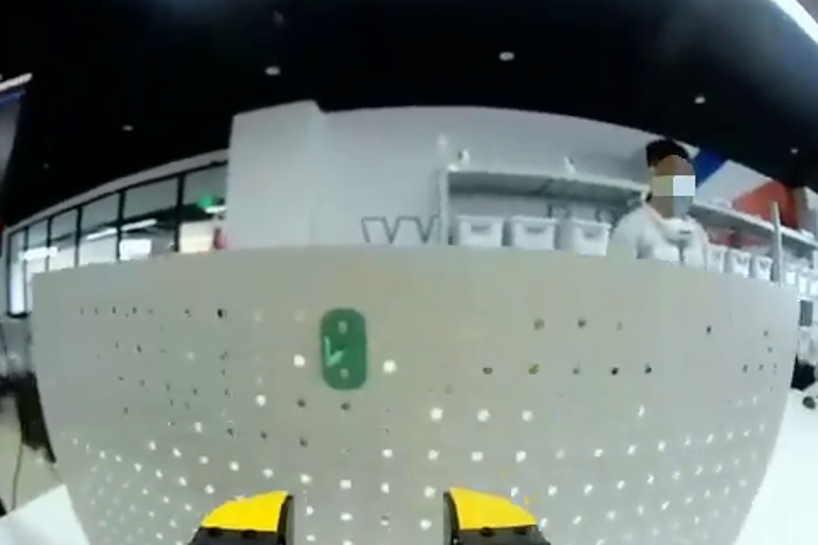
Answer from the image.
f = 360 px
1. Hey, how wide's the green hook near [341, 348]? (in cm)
2.6
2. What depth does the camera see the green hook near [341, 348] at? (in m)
0.195
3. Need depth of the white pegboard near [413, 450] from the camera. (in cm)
19.5
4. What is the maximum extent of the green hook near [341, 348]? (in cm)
4.5
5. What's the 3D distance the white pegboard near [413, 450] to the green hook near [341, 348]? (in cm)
7.1
